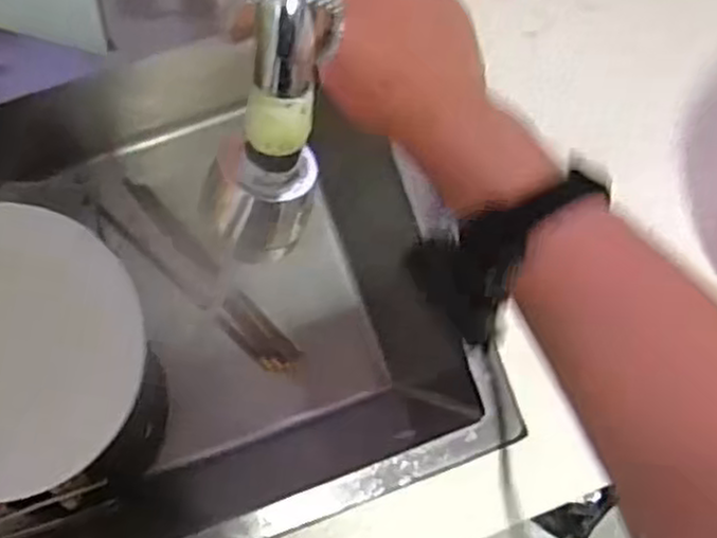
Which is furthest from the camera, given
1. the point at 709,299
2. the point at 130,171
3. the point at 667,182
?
the point at 130,171

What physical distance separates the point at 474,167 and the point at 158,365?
0.46m

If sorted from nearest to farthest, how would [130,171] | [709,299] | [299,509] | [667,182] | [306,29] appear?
[306,29] → [709,299] → [299,509] → [667,182] → [130,171]

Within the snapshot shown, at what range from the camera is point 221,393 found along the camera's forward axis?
806 mm

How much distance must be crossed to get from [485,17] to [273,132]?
0.40 metres

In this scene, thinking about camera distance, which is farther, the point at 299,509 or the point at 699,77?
the point at 699,77

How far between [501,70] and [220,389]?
0.40 metres

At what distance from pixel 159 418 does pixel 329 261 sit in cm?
23.1

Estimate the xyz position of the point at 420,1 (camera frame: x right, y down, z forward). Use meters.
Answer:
(0.034, -0.153, 0.474)

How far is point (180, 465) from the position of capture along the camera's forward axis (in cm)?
79.6

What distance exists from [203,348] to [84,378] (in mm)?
242

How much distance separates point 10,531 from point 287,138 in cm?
56.6

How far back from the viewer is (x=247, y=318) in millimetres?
809

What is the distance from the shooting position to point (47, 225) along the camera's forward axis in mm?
564

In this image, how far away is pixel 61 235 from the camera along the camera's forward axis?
0.57 m

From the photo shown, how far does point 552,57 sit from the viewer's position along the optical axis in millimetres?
685

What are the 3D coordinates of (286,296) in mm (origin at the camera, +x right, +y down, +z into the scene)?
(-74, 27, 811)

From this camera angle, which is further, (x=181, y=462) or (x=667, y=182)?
(x=181, y=462)

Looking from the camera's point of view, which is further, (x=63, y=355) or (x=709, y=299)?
(x=63, y=355)

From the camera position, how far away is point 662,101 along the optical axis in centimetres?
69.9

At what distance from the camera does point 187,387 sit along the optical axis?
0.80 m

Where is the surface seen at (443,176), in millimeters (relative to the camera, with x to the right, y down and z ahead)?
(43, -48, 427)

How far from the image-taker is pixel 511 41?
0.68 m
